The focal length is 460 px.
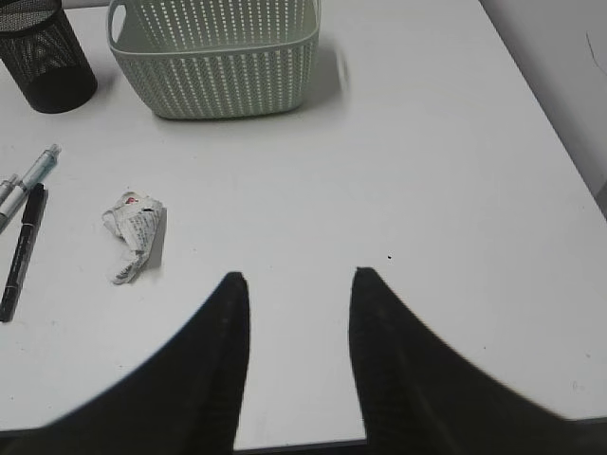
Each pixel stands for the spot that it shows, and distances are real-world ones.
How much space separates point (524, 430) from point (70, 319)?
1.218 ft

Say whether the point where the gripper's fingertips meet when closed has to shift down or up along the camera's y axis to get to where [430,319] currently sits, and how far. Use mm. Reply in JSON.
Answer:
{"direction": "down", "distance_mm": 56}

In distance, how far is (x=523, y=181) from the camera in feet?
1.384

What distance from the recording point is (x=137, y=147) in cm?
47.6

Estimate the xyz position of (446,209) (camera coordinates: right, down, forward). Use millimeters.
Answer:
(123, -1, 407)

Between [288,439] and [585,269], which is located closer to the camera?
[288,439]

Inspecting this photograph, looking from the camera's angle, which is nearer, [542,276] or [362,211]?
[542,276]

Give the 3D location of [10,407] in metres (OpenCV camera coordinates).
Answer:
(-0.203, 0.136, 0.323)

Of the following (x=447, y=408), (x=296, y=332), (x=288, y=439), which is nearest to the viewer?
(x=447, y=408)

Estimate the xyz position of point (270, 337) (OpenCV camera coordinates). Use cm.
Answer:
(-2.6, 9.4, 34.3)

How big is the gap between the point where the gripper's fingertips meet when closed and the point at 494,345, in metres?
0.261

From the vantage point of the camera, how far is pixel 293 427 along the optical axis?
12.04 inches

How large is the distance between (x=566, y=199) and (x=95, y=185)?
16.90 inches

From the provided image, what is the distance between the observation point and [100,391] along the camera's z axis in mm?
327

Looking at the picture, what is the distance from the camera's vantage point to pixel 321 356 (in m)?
0.333

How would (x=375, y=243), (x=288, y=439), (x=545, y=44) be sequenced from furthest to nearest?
(x=545, y=44)
(x=375, y=243)
(x=288, y=439)

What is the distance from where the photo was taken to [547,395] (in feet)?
1.021

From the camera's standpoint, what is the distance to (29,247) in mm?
404

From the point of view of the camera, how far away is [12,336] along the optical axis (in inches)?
13.98

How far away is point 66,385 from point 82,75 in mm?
343

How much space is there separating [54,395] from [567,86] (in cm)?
53.8

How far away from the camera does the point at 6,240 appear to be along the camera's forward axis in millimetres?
411

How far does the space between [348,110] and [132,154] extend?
0.743 feet

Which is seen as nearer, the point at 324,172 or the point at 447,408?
the point at 447,408

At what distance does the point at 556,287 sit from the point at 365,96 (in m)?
0.267

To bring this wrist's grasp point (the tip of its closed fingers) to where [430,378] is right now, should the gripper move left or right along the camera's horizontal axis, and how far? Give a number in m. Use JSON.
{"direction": "right", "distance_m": 0.021}

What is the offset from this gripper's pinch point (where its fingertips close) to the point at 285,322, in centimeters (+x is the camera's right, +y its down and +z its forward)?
(-1.4, 5.9, 22.9)
